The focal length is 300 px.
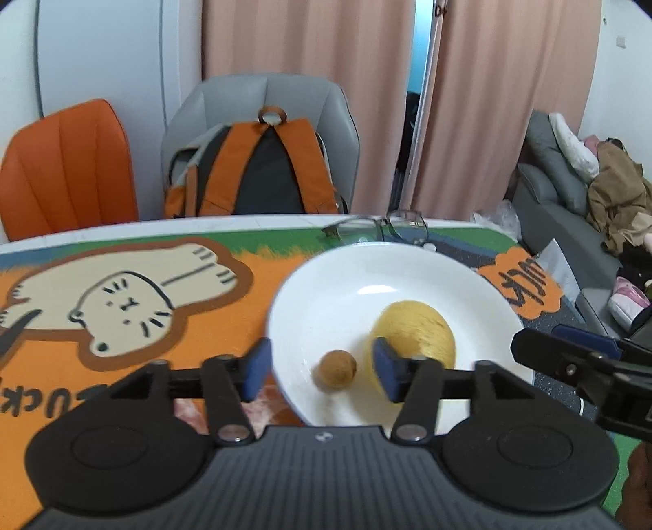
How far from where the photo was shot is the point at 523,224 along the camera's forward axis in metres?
1.57

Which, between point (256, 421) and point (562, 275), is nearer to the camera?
point (256, 421)

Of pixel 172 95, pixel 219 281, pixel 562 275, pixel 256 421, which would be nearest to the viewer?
pixel 256 421

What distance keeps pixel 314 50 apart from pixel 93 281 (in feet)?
4.20

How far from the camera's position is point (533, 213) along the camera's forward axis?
148.9 centimetres

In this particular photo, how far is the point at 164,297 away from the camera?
0.859ft

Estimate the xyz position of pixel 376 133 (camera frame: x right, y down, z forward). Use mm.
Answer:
(263, -682, 1370)

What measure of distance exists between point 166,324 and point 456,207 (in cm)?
182.3

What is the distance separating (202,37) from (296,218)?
1153mm

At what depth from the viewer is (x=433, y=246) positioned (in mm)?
364

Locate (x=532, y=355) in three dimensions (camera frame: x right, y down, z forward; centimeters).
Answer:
(9.7, 3.8, 11.2)

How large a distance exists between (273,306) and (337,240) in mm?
158

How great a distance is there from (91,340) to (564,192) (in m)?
2.11

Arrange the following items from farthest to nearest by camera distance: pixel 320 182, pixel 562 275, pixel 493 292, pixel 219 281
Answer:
pixel 562 275, pixel 320 182, pixel 219 281, pixel 493 292

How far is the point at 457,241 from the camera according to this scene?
0.38m

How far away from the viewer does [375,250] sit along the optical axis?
27.7 centimetres

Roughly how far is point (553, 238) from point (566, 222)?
0.13 meters

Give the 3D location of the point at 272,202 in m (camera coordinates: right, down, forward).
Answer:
(-0.097, -0.133, 0.561)

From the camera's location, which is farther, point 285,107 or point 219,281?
point 285,107

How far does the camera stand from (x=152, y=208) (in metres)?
0.88

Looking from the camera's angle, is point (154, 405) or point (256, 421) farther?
point (256, 421)

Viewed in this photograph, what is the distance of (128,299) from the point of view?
0.25 meters

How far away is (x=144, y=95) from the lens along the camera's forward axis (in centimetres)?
67.7
